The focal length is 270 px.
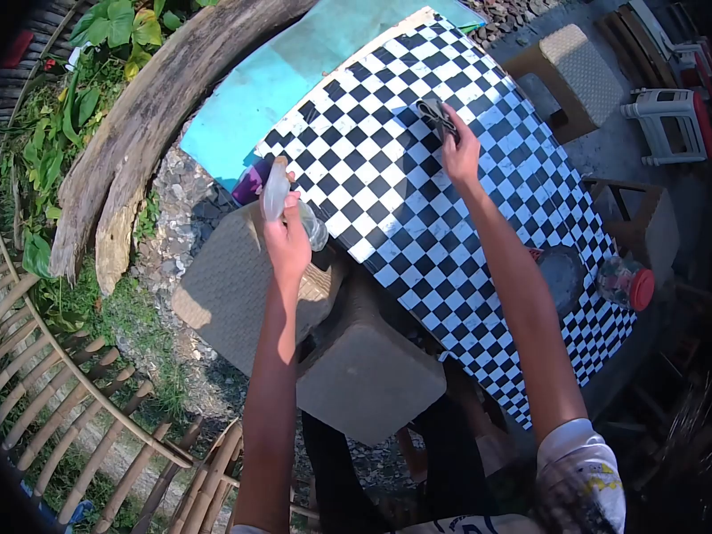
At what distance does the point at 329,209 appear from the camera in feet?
1.839

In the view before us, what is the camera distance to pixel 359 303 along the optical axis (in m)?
0.625

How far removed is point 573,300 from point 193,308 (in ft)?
2.651

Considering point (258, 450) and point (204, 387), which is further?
point (204, 387)

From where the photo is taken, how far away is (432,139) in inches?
20.75

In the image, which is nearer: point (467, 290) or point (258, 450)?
point (258, 450)

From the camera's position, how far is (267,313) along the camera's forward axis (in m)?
0.370

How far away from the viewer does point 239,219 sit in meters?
0.476

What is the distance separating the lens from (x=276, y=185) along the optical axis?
34.5 cm

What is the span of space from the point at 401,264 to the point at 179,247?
88.1cm

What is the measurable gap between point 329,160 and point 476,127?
0.340 m

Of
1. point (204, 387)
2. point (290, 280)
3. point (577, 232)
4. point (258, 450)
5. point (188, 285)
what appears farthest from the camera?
point (204, 387)

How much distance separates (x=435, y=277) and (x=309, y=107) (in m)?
0.473

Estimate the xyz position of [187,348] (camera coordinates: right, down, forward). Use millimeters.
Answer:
(-791, 381, 1067)

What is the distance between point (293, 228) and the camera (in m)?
0.374

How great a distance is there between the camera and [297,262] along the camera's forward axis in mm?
382

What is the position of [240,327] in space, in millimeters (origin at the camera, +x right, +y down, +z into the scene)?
(-243, 127, 528)

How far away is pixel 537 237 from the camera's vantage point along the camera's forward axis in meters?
0.564

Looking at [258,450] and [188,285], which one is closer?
[258,450]

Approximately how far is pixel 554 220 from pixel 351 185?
0.514 meters

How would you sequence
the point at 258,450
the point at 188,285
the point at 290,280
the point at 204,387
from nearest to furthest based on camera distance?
the point at 258,450 → the point at 290,280 → the point at 188,285 → the point at 204,387

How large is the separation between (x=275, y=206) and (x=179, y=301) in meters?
0.350

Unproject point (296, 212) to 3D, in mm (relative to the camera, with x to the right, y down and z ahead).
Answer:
(-83, -75, 366)
